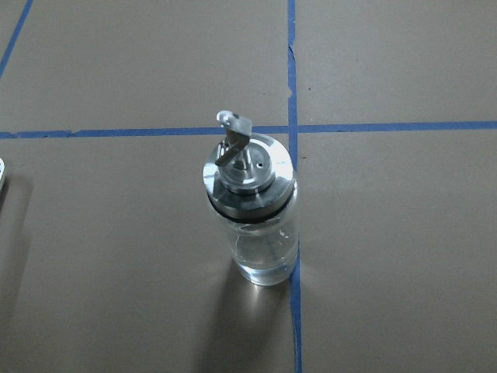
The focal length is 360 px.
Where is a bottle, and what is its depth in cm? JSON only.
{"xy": [249, 174], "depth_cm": 19.2}
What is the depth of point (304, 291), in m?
0.330
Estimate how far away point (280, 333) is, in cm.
31.5
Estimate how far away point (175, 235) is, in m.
0.364
